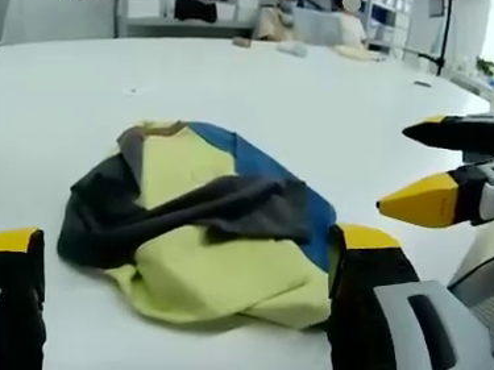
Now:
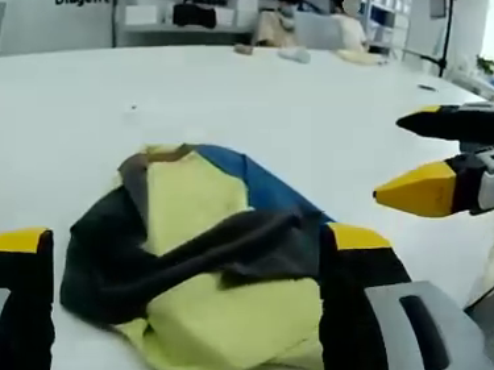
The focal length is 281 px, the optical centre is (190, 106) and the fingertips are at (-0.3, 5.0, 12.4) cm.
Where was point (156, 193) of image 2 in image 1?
[150, 159]
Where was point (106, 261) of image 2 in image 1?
[101, 212]
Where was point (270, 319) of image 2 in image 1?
[251, 272]
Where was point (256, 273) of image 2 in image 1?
[238, 230]
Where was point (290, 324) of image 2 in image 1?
[269, 278]
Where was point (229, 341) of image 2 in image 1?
[211, 290]
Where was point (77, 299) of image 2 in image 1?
[73, 247]
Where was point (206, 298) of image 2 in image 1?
[190, 249]
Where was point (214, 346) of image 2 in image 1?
[195, 293]
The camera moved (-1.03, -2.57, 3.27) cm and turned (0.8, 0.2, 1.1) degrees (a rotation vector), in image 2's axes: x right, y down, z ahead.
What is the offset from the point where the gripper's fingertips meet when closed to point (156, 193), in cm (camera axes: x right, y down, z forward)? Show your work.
Match in image 1: (150, 159)
Lens distortion: small
Corrected for the turn = (150, 159) rotated by (-0.8, -0.2, -1.1) degrees = (150, 164)
Parallax in y = 164 - 193 = -29 px
Pixels from centre = 164 - 106 = 58 px
Depth = (focal length * move down - pixels from centre * move ahead) / parallax = (281 * (-2.57) - 58 * 3.27) / (-29) = (-722.17 - 189.66) / (-29) = -911.83 / (-29) = 31.4 cm
Right of the camera ~ -4.0 cm
Down from the camera ~ 10.0 cm
From the fingertips = (right, down, depth) - fingertips = (-4.0, 10.0, 31.4) - (-0.3, 5.0, 12.4) = (-3.7, 5.0, 19.0) cm
Between the fingers? no
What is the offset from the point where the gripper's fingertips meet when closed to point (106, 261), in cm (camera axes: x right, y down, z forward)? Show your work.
Match in image 1: (101, 212)
Lens distortion: too large to triangulate
Estimated depth ~ 19.5 cm
Right of the camera ~ -6.8 cm
Down from the camera ~ 12.5 cm
From the fingertips = (right, down, depth) - fingertips = (-6.8, 12.5, 19.5) - (-0.3, 5.0, 12.4) = (-6.5, 7.5, 7.1) cm
Between the fingers? no
